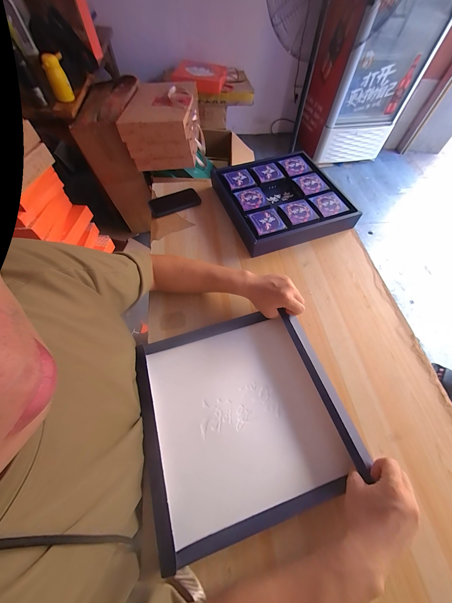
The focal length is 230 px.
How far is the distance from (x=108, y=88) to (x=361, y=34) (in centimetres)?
143.2

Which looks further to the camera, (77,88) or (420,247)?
(420,247)

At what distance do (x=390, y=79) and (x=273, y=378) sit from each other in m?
2.62

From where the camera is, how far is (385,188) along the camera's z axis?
2.23 m

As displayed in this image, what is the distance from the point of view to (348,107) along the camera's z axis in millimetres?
1942

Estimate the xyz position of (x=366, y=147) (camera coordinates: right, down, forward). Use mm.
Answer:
(1357, -1487, 2207)

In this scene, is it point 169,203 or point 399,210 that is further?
point 399,210

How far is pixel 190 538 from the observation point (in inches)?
14.10

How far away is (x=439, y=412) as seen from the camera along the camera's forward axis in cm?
45.5

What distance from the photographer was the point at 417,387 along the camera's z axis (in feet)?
1.57

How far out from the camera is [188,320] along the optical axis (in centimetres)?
53.7

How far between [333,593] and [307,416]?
0.20m

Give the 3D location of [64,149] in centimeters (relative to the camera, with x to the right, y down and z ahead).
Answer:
(-133.2, -124.9, 187.8)

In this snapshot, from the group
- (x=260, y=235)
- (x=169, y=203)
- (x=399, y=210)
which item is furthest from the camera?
(x=399, y=210)

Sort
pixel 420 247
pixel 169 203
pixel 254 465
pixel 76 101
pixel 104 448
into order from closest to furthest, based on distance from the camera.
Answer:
1. pixel 104 448
2. pixel 254 465
3. pixel 169 203
4. pixel 76 101
5. pixel 420 247

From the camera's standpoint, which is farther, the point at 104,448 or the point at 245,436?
the point at 245,436

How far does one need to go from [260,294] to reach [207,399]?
23.9 centimetres

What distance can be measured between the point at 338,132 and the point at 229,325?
239.1 cm

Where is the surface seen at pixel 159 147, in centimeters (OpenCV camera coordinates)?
(-32.5, -75.3, 111.4)

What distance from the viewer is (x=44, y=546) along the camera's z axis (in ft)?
0.58

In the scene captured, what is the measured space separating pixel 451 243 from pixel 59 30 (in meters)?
2.92

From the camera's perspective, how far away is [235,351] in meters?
0.50

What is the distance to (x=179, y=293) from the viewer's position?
555 millimetres
